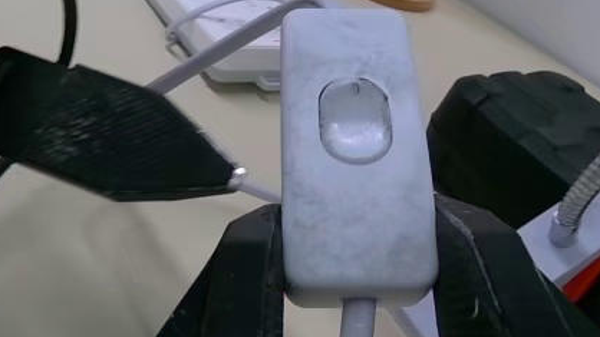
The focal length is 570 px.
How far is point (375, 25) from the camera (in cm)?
10.4
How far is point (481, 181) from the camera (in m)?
0.326
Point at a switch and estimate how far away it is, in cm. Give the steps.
Location: (355, 145)
Edge pixels: (319, 121), (391, 121)
Span in pixels = 391 − 319 = 72 px
Actual span ≈ 1.2 cm
Depth = focal length × actual span ÷ span in pixels = 570 × 1.2 ÷ 72 = 9.5 cm
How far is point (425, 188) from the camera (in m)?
0.090
